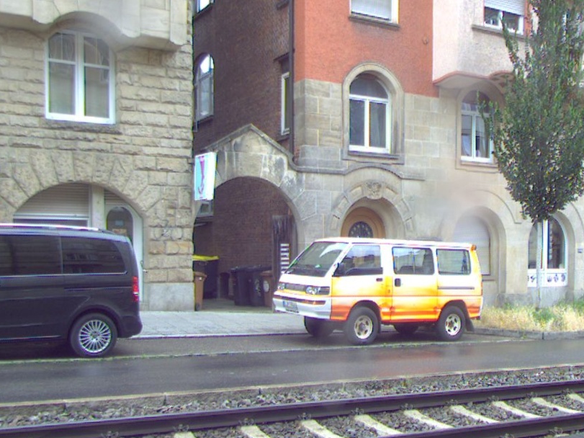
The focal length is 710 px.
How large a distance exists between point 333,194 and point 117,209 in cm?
615

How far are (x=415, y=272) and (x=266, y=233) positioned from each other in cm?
671

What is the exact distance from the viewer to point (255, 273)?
19111 mm

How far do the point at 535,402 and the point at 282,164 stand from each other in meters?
10.6

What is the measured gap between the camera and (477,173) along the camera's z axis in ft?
68.4

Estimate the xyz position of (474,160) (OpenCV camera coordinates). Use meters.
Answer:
(5.35, -1.64, 20.74)

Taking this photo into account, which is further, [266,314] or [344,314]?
[266,314]

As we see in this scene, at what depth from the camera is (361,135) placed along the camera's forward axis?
19.2 meters

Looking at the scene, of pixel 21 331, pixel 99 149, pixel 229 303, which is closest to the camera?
pixel 21 331

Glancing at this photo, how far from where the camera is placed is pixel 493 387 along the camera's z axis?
839cm

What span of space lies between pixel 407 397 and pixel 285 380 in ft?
4.61

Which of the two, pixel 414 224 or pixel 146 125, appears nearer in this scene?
pixel 146 125

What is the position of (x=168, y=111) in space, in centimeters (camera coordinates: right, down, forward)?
(-276, -231, 1635)

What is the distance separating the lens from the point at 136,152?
1594 centimetres

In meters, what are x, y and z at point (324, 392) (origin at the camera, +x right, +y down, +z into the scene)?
(0.38, 1.90, 7.99)

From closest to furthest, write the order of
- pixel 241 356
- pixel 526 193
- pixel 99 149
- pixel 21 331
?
pixel 21 331
pixel 241 356
pixel 99 149
pixel 526 193

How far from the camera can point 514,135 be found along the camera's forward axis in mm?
16362

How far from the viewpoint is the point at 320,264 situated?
12955 mm

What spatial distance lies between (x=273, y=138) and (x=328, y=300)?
758 cm

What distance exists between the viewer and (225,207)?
22130 millimetres

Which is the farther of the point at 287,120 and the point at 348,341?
the point at 287,120

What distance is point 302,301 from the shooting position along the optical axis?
41.9ft

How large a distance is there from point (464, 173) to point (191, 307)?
9.21 m
